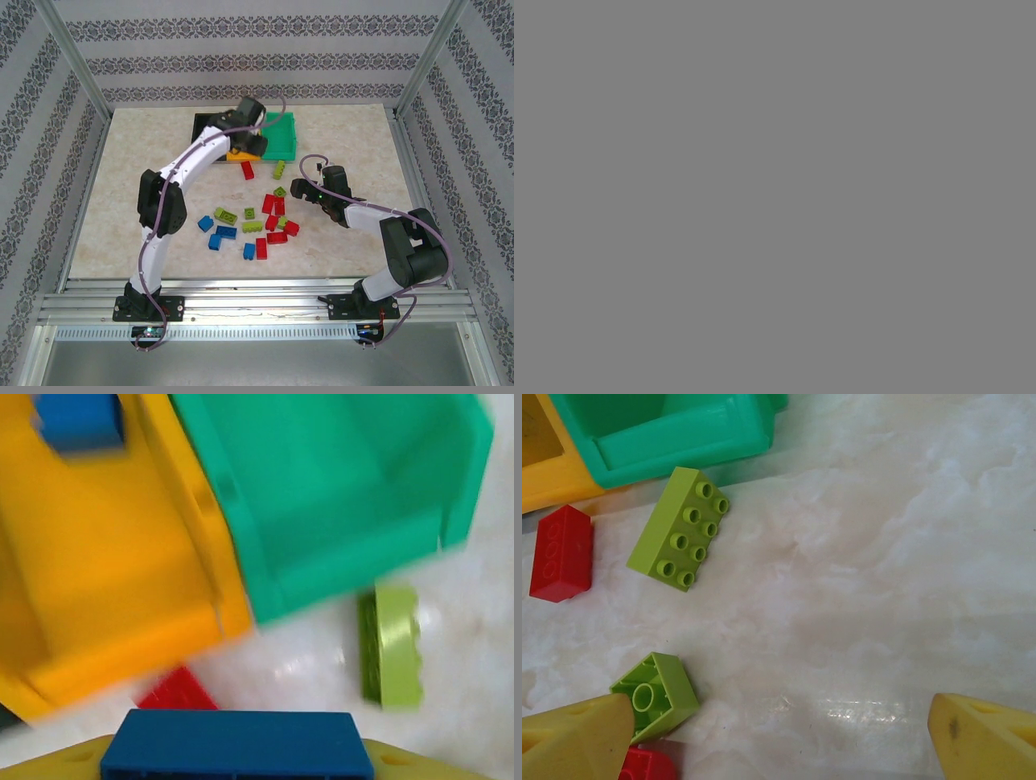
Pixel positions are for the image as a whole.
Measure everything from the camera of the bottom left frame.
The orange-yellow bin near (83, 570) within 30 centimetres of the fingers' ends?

Yes.

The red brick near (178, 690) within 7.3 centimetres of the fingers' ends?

No.

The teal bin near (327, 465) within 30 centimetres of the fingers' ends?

Yes.

